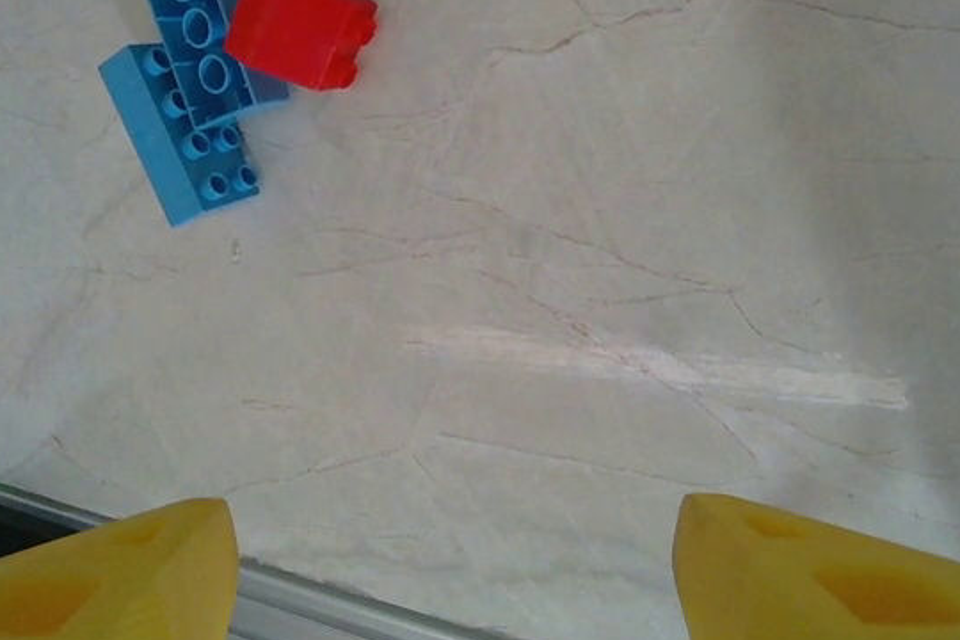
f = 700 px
If the camera wanted to lean toward the blue lego @ (198, 169), which way would it lean, right or left?
=> Left.
Suppose the left side of the image were blacked out. Would the blue lego @ (198, 169) be hidden?
=> Yes.
